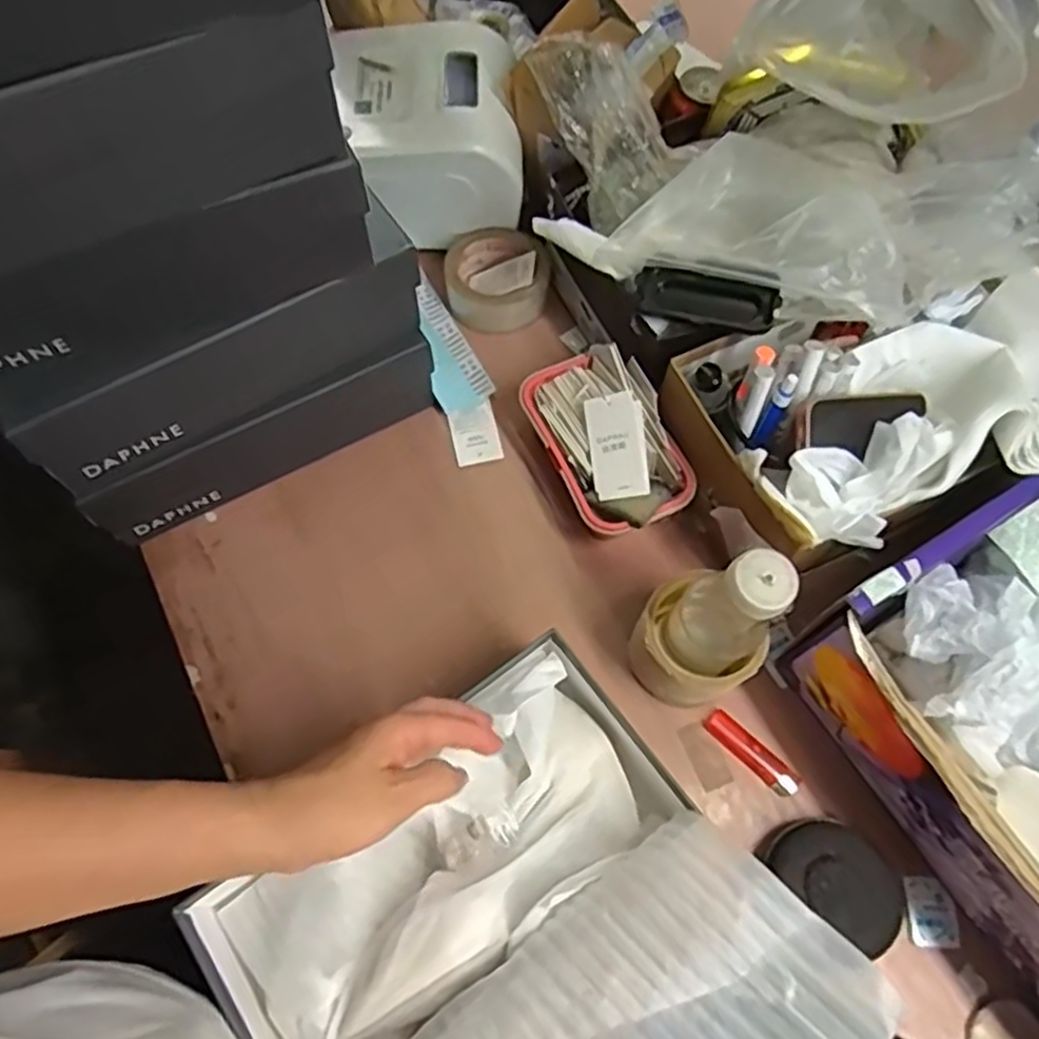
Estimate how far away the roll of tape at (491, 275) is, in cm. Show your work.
Edge pixels: (443, 277), (550, 277)
Real size ≈ 10.4 cm
Size in pixels = 550 − 443 = 107 px
Focal length ≈ 770 px
Distance = focal length × real size ÷ size in pixels = 770 × 10.4 ÷ 107 = 74.8 cm
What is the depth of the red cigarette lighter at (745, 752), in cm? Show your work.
Edge pixels: (708, 714), (796, 792)
Real size ≈ 9.1 cm
Size in pixels = √((796 − 708)² + (792 − 714)²) = 118 px
Distance = focal length × real size ÷ size in pixels = 770 × 9.1 ÷ 118 = 59.4 cm
